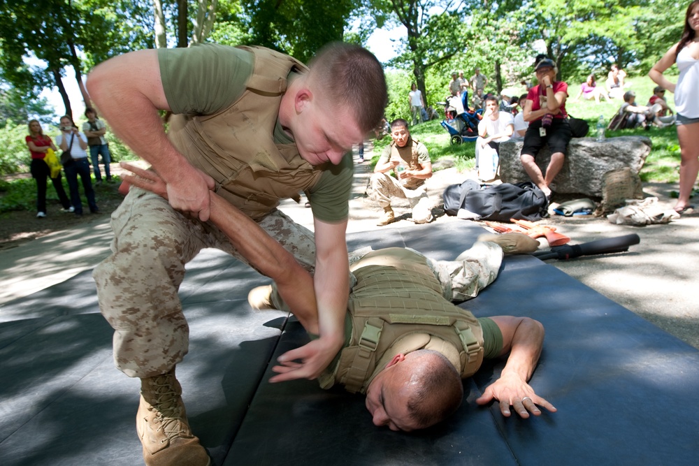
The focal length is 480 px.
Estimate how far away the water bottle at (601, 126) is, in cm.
591.8
